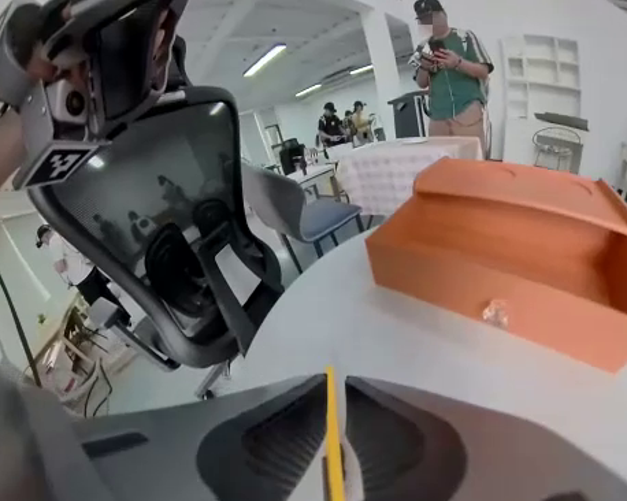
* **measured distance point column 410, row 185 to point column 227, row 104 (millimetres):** 840
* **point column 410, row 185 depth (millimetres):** 949
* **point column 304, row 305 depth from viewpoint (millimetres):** 237
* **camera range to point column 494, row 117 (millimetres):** 2052
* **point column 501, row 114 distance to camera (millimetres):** 1954
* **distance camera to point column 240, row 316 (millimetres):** 591
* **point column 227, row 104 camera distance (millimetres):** 506
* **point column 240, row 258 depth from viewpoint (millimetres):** 611
